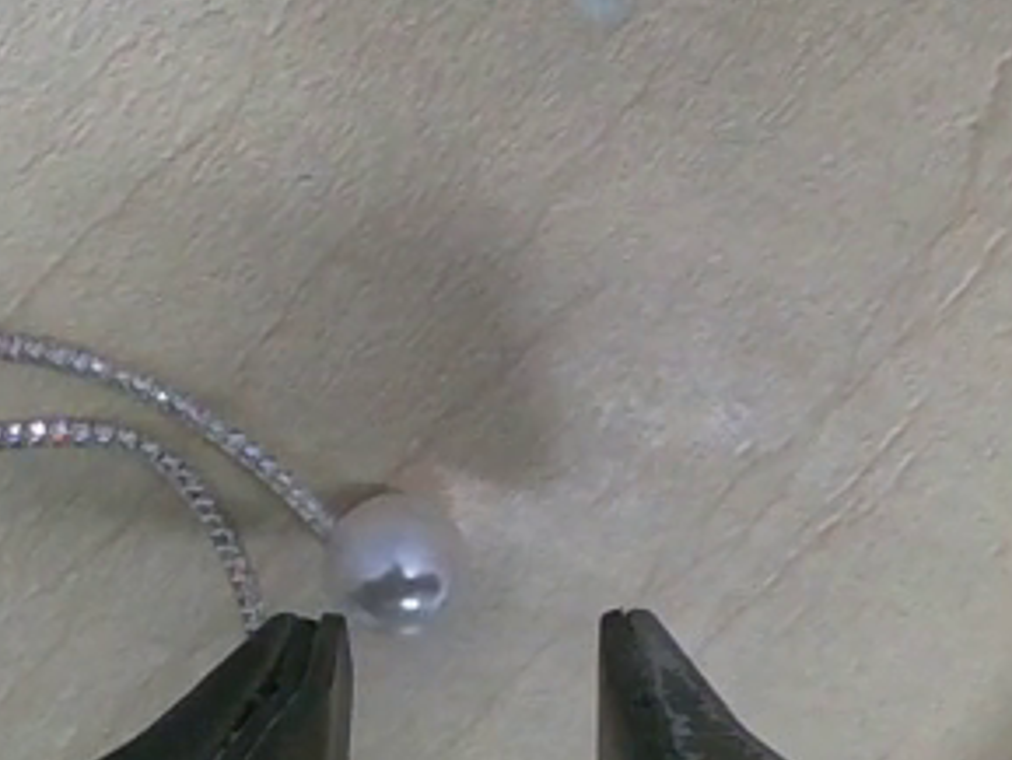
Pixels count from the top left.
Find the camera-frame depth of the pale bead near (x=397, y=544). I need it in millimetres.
It's about 158 millimetres away.
